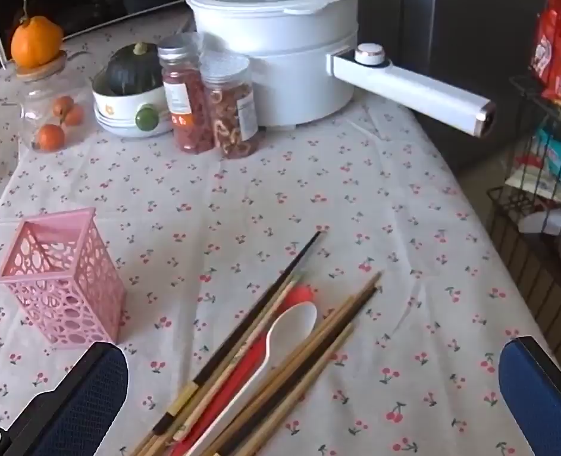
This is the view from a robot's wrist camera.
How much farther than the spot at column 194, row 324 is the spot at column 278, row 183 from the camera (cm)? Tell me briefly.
Estimated 13.4 centimetres.
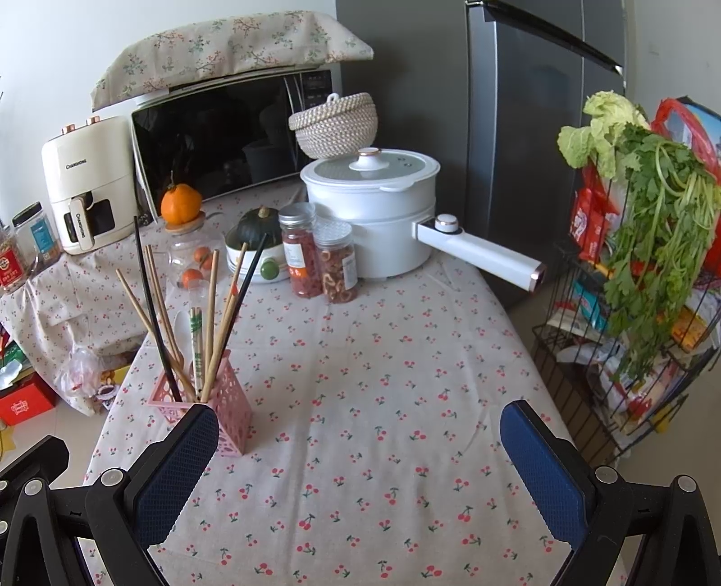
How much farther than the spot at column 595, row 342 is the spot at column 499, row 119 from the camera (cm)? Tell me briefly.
Estimated 10.7 centimetres.
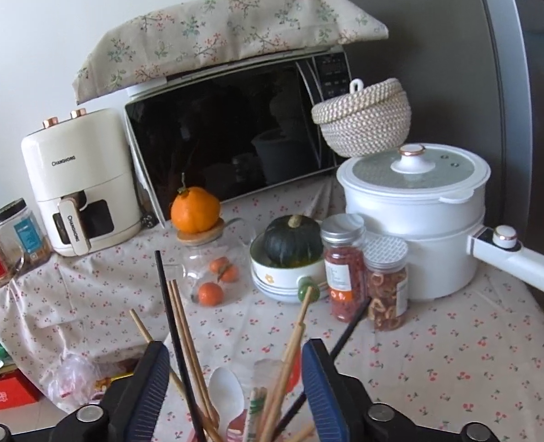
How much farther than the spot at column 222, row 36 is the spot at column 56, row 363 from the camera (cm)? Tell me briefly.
Estimated 13.5 centimetres.
